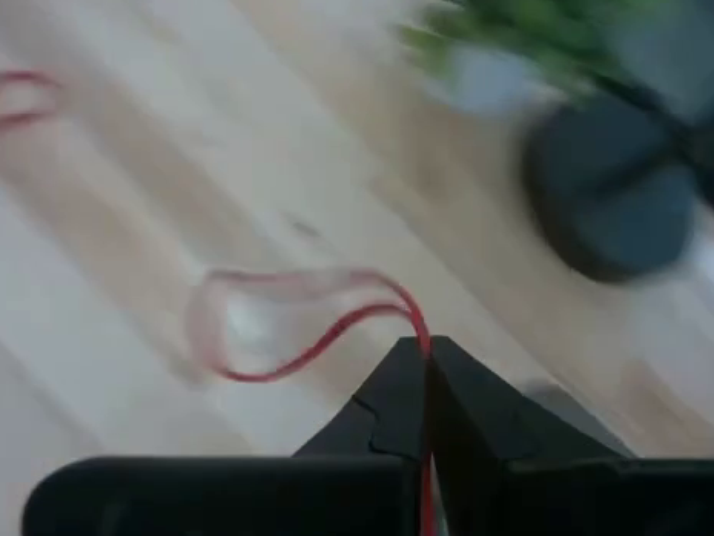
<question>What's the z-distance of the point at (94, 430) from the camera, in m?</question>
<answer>about 0.224 m</answer>
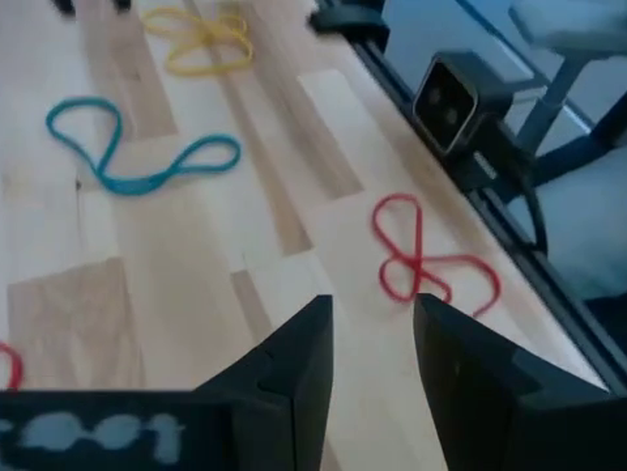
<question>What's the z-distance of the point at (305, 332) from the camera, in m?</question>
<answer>about 0.082 m</answer>
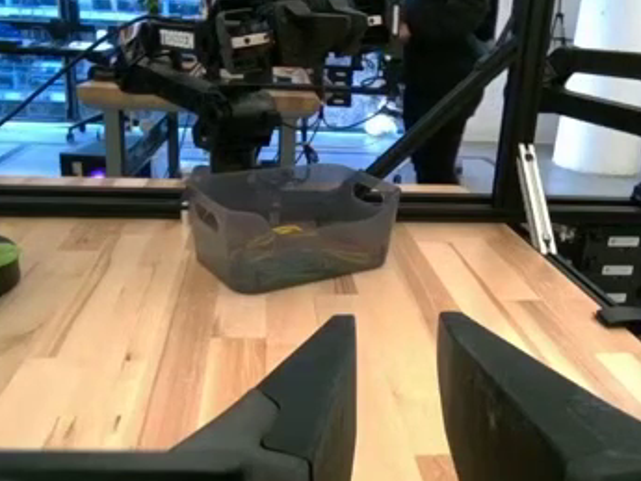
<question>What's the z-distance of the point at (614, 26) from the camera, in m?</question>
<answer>about 3.390 m</answer>
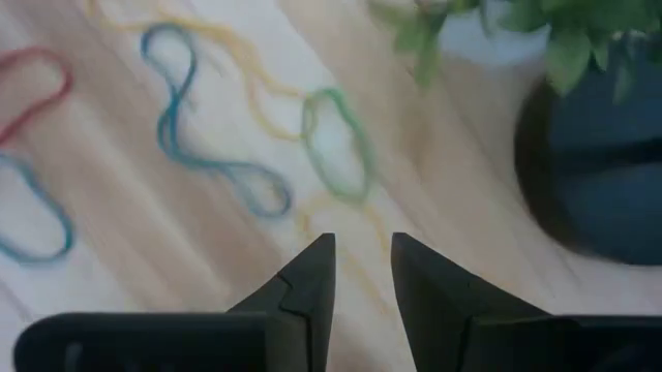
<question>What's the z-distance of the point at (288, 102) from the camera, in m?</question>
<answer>about 0.212 m</answer>
